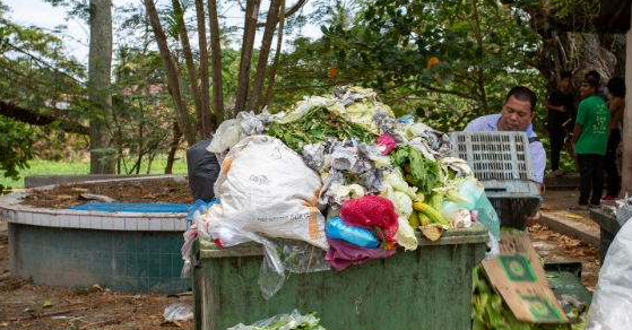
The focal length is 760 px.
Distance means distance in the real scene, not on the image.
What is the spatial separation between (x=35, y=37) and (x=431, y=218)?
34.3ft

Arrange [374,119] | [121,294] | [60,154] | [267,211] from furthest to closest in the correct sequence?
[60,154] > [121,294] > [374,119] > [267,211]

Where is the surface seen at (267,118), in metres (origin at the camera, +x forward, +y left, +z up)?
(3.90, 0.25, 0.24)

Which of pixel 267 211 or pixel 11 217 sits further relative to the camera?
pixel 11 217

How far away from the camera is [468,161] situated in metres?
4.27

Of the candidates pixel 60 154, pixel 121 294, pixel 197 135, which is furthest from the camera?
pixel 60 154

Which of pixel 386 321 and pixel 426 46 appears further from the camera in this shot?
pixel 426 46

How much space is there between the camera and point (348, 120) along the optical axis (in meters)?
4.07

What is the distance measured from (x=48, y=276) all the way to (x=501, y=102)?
6653mm

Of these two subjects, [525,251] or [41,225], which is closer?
[525,251]

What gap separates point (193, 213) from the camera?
413 cm

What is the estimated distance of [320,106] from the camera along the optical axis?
413 centimetres

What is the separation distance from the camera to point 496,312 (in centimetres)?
395

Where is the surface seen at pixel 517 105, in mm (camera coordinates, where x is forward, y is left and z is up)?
(4555, -1223, 361)

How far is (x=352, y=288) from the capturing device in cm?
345

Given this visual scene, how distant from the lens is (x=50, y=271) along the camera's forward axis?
6.25m

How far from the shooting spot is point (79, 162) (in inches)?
1033

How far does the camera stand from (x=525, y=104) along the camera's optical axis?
456 cm

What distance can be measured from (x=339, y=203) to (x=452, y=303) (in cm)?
73

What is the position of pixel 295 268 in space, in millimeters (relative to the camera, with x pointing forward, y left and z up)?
(3376, 90, -461)

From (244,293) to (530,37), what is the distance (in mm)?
6847

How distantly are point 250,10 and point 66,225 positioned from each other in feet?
7.79

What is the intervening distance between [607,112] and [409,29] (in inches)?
97.5
